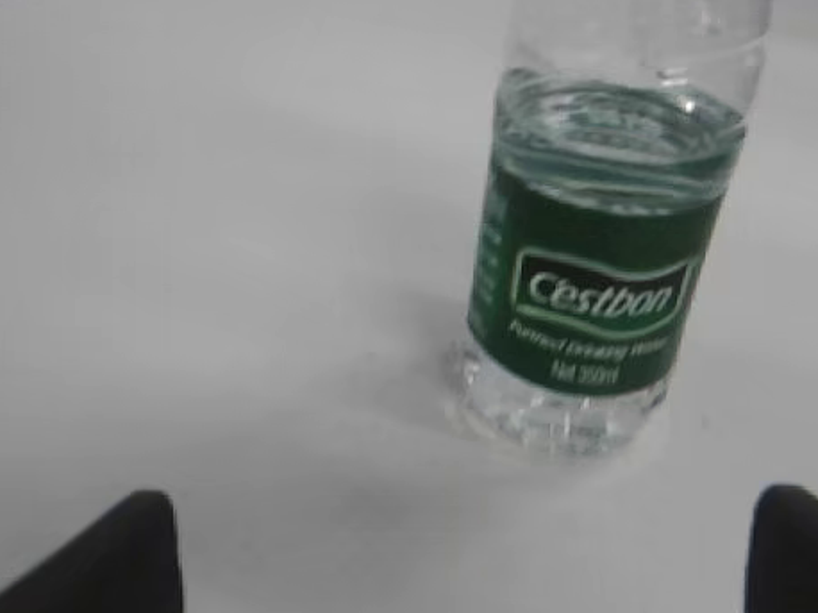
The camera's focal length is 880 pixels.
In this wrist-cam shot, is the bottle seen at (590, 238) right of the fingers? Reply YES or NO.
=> YES
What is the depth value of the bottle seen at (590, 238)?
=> roughly 0.199 metres
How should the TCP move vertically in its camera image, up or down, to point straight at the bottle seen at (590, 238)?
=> up
